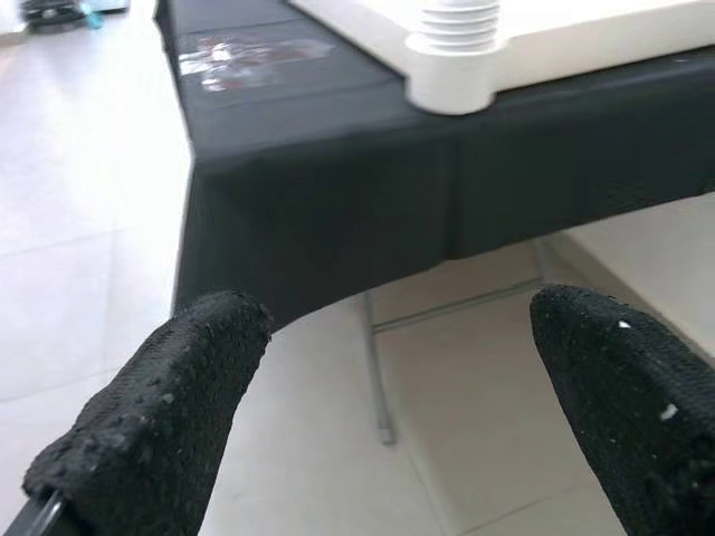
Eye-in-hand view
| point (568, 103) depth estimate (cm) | 29.0 |
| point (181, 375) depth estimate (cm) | 6.6 |
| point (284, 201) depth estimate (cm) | 26.0 |
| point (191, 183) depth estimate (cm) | 24.7 |
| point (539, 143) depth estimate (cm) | 29.3 |
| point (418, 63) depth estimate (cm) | 26.4 |
